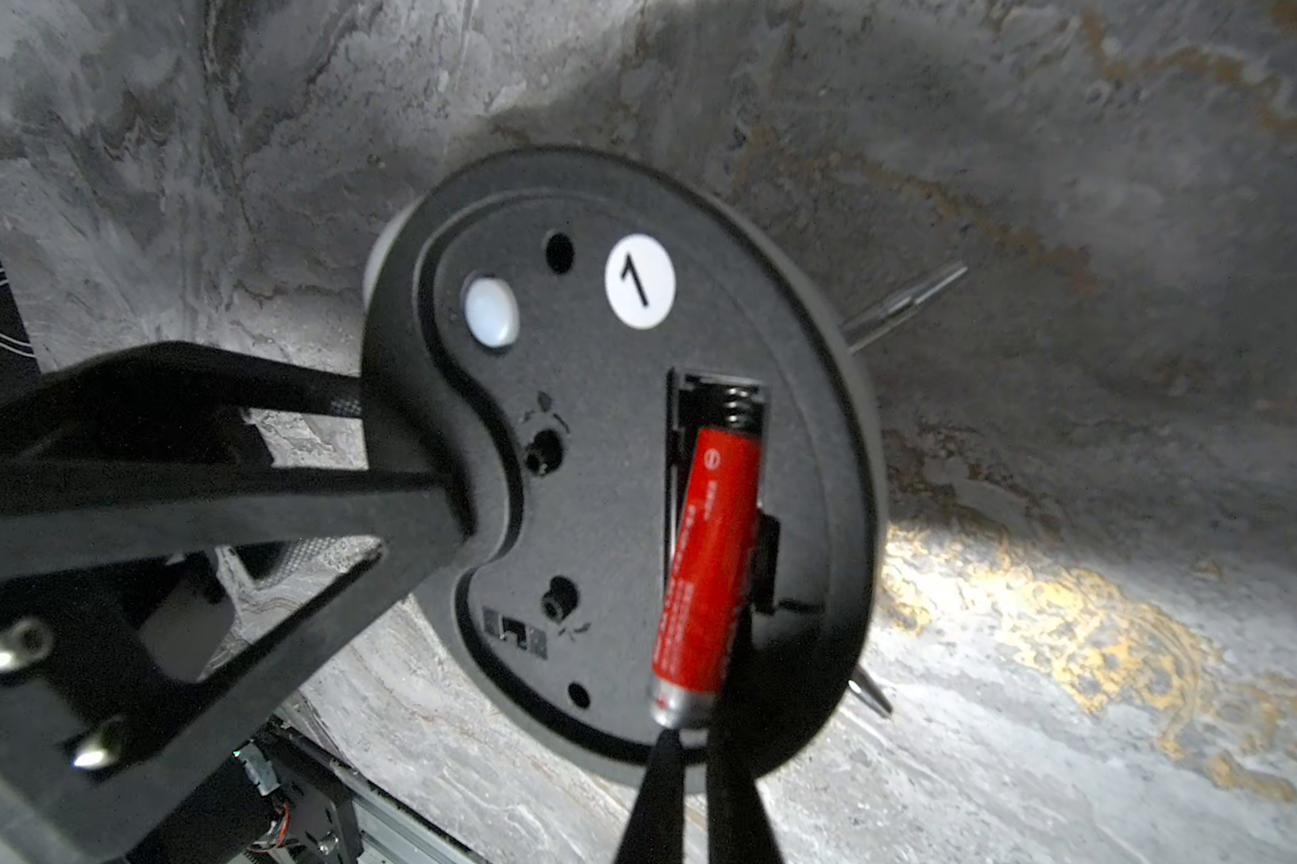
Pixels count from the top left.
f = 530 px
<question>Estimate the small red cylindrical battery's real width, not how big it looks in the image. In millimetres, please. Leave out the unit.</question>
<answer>13</answer>
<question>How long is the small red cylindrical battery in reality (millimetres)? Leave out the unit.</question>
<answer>49</answer>
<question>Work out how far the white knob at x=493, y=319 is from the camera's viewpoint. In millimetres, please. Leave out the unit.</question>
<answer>105</answer>
